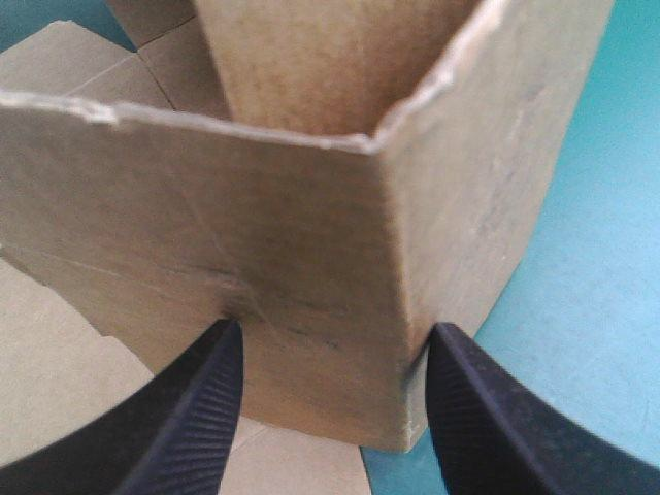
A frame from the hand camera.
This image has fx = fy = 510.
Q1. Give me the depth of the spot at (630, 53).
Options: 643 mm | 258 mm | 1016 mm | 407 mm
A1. 258 mm

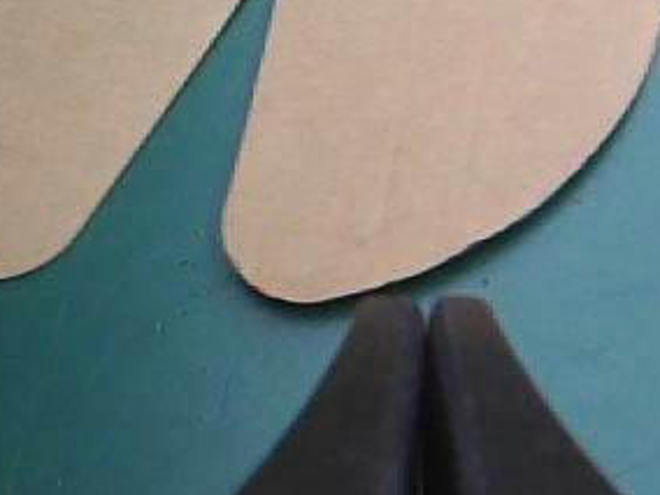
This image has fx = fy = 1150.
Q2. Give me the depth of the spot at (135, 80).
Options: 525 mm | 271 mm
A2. 271 mm

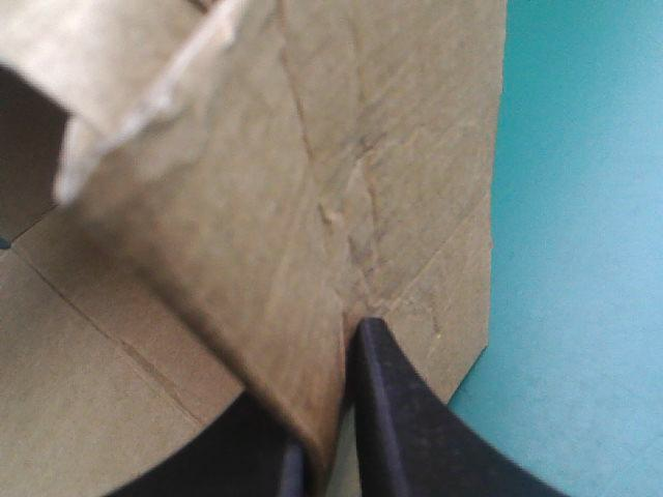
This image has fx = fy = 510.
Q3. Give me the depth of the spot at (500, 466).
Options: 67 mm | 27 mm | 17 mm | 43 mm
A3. 67 mm

